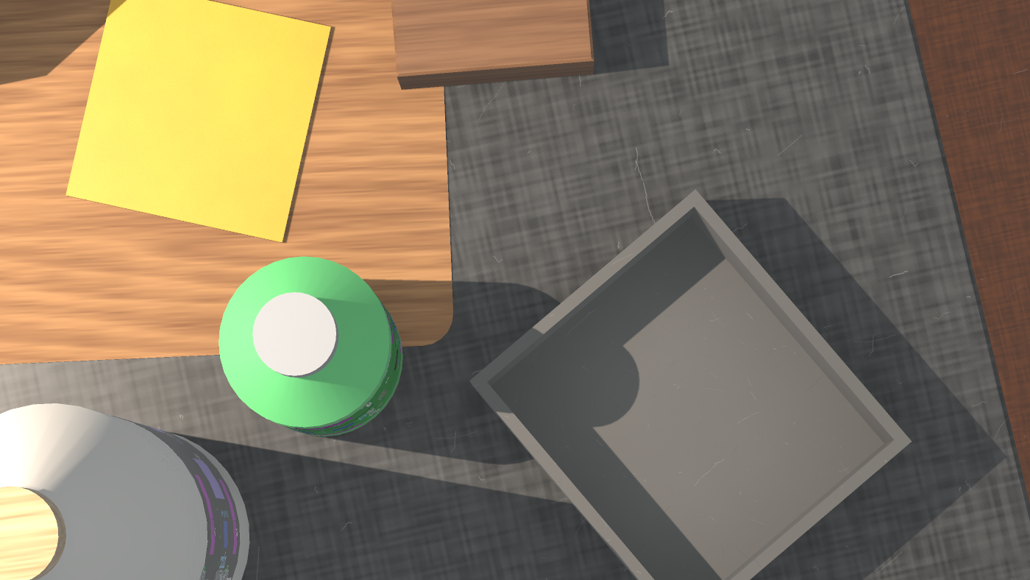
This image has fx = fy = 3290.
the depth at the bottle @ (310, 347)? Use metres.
1.18 m

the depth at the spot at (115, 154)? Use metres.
1.33 m

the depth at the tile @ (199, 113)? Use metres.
1.33 m

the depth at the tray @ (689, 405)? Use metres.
1.32 m

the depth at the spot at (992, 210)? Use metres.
2.10 m

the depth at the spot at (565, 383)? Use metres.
1.32 m

